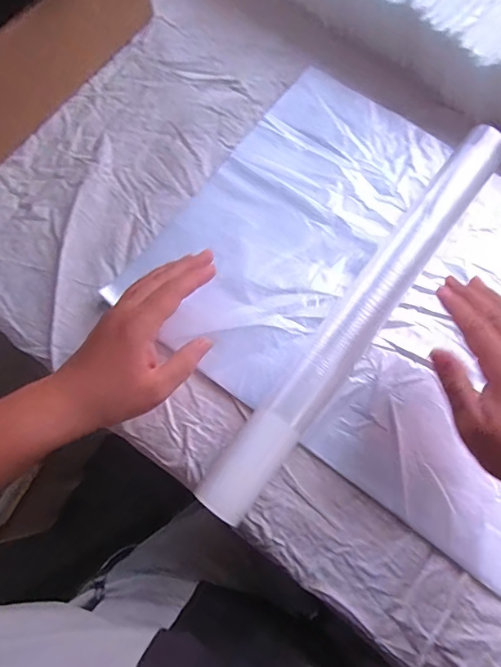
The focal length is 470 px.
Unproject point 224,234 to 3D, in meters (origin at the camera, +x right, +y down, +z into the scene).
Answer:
(-0.023, -0.088, 0.421)

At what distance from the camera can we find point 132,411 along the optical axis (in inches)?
12.23

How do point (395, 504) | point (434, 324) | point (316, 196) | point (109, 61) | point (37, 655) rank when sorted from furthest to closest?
point (109, 61) > point (316, 196) > point (434, 324) > point (395, 504) > point (37, 655)

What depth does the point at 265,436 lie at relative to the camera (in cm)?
33.7

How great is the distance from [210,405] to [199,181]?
20.8cm

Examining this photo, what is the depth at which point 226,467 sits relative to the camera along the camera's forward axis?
332mm

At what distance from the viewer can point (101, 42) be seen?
0.460 meters

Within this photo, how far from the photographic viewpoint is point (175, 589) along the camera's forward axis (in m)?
0.381

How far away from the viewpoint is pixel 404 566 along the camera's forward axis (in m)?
0.336

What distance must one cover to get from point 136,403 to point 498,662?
0.309 meters

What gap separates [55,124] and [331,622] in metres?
0.552

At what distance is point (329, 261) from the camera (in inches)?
15.93

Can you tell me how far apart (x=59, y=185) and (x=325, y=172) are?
9.56 inches

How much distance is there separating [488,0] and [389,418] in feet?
1.256

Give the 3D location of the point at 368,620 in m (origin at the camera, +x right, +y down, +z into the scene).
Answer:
(0.086, 0.210, 0.333)

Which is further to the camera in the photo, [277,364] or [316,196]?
[316,196]

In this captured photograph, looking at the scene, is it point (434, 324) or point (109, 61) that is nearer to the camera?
point (434, 324)

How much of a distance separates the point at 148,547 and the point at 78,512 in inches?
17.01

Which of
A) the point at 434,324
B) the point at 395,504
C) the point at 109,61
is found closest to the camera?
the point at 395,504

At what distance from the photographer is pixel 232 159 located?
44.1 cm

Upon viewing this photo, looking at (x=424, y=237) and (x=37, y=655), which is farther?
(x=424, y=237)

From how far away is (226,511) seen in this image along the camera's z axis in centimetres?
32.4

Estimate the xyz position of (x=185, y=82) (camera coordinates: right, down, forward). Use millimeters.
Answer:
(-63, -245, 468)
